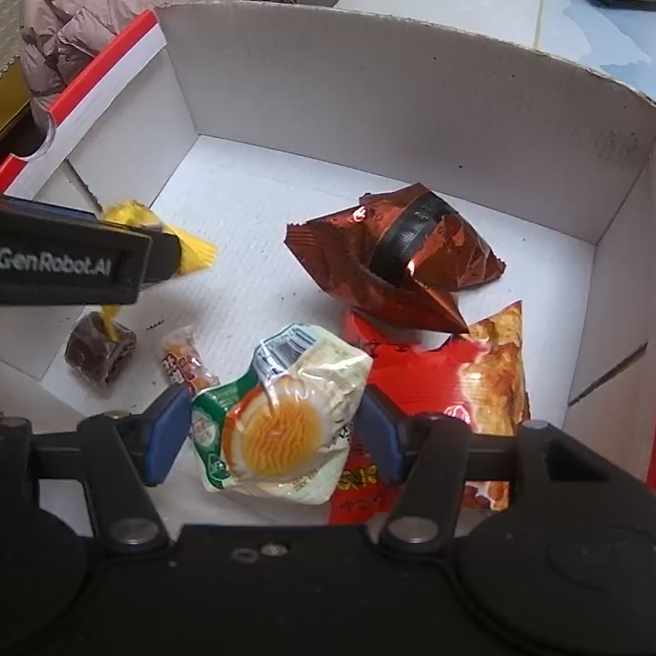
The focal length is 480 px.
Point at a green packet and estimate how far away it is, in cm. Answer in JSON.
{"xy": [273, 432], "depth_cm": 12.3}
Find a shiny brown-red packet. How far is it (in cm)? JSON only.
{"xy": [393, 256], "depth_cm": 17.9}
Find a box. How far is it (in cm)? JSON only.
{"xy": [241, 119], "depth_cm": 28.7}
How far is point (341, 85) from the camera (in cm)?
23.1
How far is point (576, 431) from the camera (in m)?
0.168
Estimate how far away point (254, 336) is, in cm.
24.1
